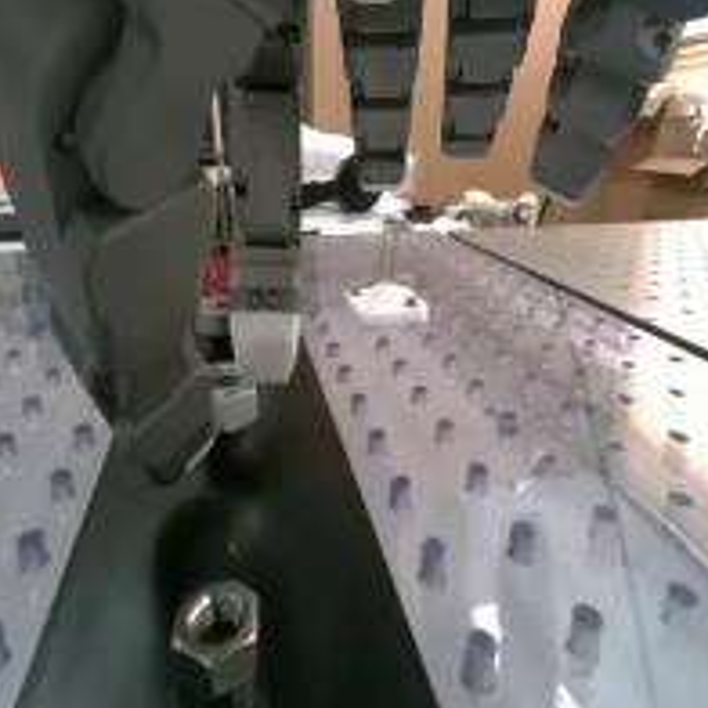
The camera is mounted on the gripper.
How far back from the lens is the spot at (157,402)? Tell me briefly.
9.2 centimeters, roughly.

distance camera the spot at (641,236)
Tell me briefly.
Depth: 49.6 centimeters.

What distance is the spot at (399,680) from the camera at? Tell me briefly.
Estimated at 8.5 centimeters.

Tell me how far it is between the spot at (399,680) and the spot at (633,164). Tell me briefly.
Around 332.0 centimeters.

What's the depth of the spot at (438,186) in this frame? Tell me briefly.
269.7 centimeters from the camera.

